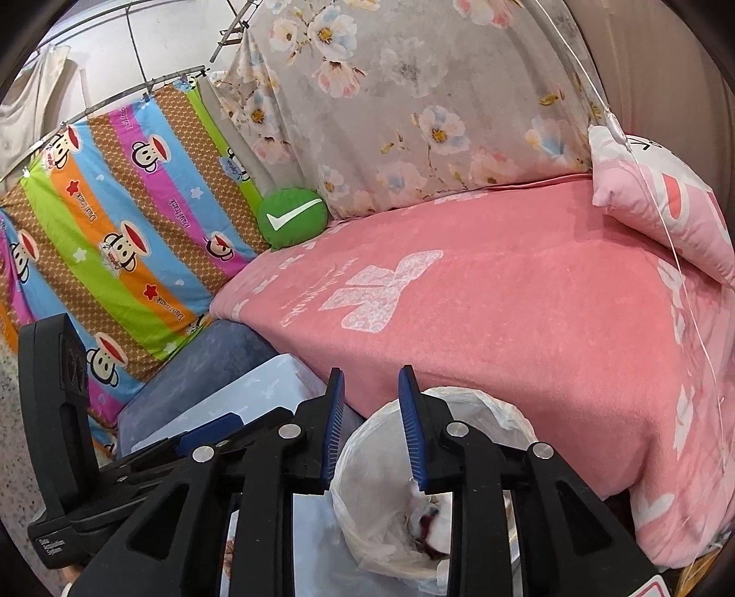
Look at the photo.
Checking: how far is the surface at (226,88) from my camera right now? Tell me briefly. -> I'd say 88.0 cm.
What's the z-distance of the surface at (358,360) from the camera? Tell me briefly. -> I'd estimate 50.0 cm.
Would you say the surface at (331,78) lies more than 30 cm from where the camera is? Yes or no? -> yes
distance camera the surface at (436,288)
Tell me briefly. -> The camera is 52.4 cm from the surface at (436,288).
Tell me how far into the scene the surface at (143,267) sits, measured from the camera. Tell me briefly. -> Approximately 88.2 cm.
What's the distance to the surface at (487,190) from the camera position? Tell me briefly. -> Around 82.1 cm.
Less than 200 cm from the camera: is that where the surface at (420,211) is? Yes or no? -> yes
